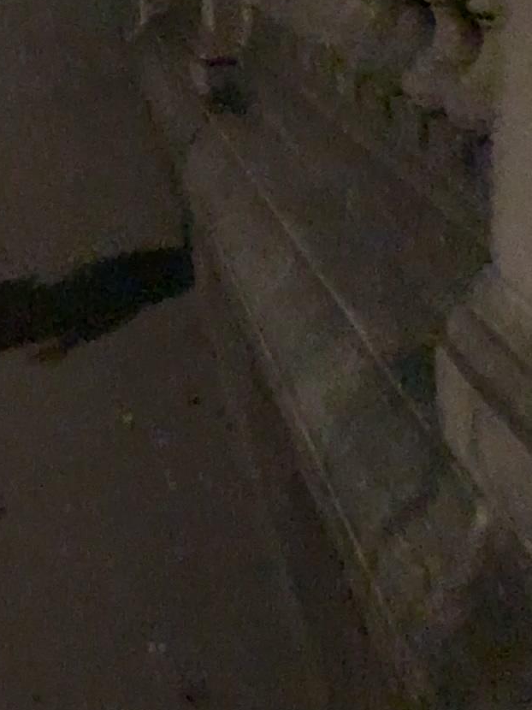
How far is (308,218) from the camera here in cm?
270

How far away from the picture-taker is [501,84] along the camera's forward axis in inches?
61.5

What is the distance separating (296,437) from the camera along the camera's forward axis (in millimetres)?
2021

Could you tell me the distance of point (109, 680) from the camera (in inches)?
88.2

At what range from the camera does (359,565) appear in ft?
5.39

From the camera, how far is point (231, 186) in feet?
10.9

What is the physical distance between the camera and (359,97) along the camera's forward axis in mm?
2598

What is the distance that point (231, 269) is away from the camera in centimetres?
280

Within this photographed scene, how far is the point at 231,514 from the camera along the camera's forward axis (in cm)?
272
